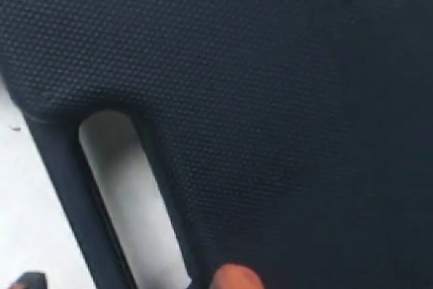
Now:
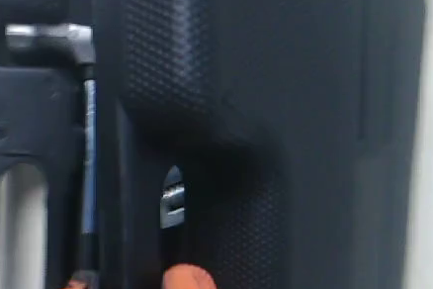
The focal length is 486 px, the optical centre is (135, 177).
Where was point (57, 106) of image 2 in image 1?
out of view
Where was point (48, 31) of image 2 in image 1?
out of view
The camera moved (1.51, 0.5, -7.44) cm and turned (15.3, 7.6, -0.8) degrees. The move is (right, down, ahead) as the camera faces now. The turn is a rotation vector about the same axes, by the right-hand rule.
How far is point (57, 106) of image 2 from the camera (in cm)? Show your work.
Same point in image 1: out of view, so can't triangulate
Depth ≈ 21.4 cm
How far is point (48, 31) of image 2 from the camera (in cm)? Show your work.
Same point in image 1: out of view, so can't triangulate
Depth ≈ 20.6 cm
